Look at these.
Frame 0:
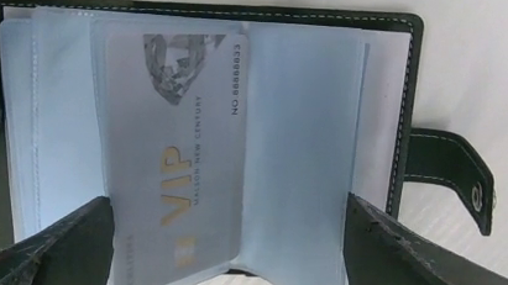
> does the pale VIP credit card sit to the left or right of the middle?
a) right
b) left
b) left
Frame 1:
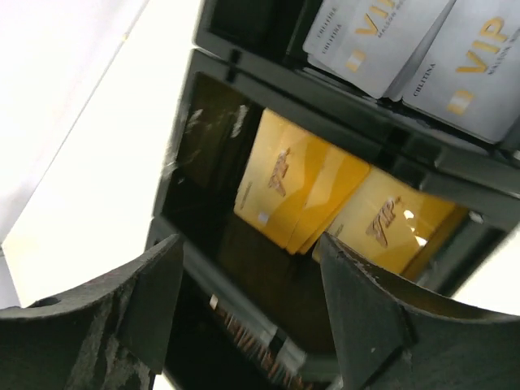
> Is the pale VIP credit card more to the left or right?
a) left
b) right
b) right
